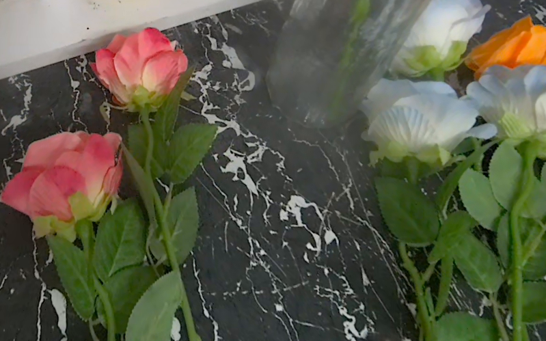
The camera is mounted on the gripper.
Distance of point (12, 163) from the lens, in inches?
12.3
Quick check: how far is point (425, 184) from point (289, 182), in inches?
4.1
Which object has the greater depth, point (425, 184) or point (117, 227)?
point (425, 184)
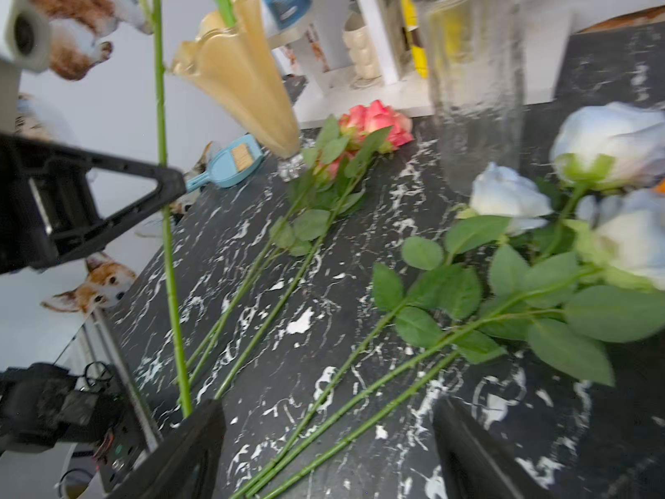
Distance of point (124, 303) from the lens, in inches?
23.4
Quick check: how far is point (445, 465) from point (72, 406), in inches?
19.8
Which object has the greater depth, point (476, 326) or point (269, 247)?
point (269, 247)
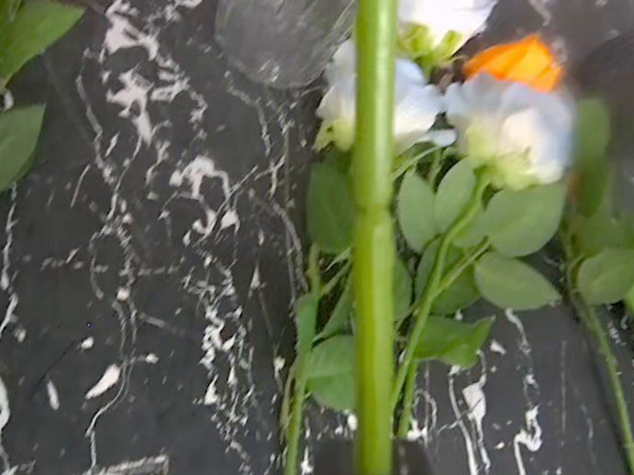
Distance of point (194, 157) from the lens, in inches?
13.4
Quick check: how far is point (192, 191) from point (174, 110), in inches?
1.7
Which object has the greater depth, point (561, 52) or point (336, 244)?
point (561, 52)
